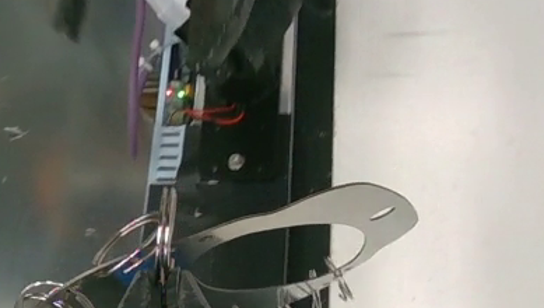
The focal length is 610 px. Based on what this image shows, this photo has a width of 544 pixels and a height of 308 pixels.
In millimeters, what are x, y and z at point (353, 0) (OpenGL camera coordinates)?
(72, 141, -598)

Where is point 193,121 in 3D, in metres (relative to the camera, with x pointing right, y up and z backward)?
(-0.075, 0.030, -0.568)

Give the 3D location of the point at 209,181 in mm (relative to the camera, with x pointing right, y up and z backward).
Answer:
(-58, -25, -540)

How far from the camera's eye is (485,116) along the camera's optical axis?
1.767 ft

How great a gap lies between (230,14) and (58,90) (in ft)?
1.78

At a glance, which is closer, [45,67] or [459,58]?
[459,58]

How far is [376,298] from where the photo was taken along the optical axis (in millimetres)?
488

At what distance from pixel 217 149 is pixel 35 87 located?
21.4 cm

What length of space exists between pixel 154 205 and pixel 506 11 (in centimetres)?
35.1

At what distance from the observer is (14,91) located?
1.988ft

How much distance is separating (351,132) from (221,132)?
114mm

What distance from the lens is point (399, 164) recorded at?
531mm

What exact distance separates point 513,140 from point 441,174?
63 mm

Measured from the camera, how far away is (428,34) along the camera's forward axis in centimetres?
57.5

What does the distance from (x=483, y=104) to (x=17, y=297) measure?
0.44m

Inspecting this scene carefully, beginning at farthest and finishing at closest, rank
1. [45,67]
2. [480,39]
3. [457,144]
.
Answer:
[45,67]
[480,39]
[457,144]

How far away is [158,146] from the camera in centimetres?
56.2

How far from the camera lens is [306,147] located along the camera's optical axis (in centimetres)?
54.6

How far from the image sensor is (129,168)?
55.7 centimetres

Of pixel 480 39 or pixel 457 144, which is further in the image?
pixel 480 39

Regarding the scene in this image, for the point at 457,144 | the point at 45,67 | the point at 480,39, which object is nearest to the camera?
the point at 457,144

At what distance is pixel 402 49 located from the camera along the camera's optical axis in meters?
0.57

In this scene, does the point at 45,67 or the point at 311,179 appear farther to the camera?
the point at 45,67
